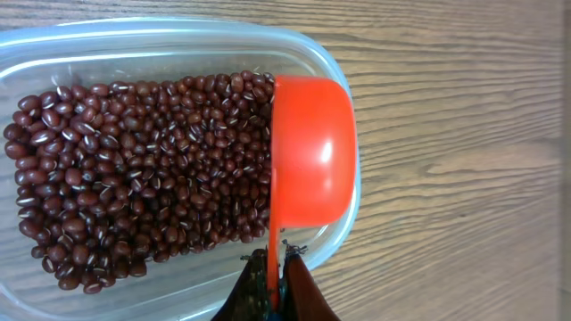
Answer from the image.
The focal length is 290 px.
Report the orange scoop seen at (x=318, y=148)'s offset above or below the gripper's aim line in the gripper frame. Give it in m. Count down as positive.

-0.035

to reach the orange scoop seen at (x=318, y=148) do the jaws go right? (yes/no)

Yes

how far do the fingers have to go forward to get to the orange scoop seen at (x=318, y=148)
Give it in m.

0.017

